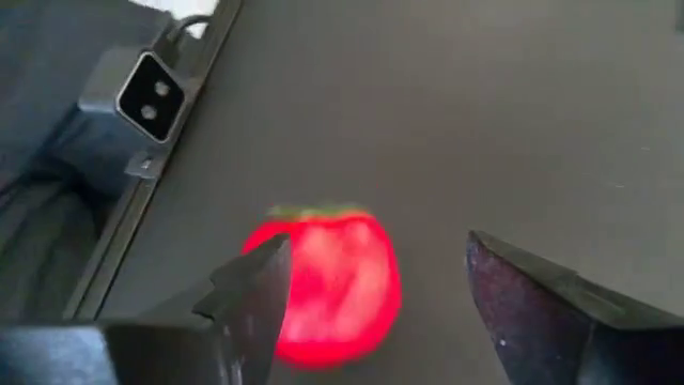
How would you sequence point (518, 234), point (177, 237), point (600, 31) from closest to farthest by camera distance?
point (518, 234) → point (177, 237) → point (600, 31)

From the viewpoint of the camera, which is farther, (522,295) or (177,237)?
(177,237)

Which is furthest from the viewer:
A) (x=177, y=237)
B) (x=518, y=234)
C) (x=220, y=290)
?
(x=177, y=237)

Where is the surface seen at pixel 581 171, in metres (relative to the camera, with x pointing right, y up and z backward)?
(0.137, 0.011, -0.196)

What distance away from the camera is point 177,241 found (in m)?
0.207

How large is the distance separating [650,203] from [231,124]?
0.252 metres

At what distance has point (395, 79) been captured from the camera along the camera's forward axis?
0.232 m

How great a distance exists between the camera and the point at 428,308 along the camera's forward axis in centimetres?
17.8

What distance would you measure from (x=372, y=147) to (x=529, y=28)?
0.464 feet

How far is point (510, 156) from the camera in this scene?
0.668ft

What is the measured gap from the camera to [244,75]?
0.248 m

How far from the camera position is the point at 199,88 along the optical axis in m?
0.241

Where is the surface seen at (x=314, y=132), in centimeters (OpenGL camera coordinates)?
(-1.7, 3.8, -22.4)

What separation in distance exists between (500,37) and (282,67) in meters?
0.153

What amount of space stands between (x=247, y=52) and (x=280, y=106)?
0.057 metres

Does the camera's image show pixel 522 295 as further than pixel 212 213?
No

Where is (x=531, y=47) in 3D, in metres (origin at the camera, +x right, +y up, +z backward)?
(0.128, 0.097, -0.231)

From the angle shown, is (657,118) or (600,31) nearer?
(657,118)

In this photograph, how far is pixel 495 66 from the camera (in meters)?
0.228

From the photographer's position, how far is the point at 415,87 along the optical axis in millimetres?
229

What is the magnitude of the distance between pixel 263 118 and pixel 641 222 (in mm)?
228

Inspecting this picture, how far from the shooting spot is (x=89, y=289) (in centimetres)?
20.2

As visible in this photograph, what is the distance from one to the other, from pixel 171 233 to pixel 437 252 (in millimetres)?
157
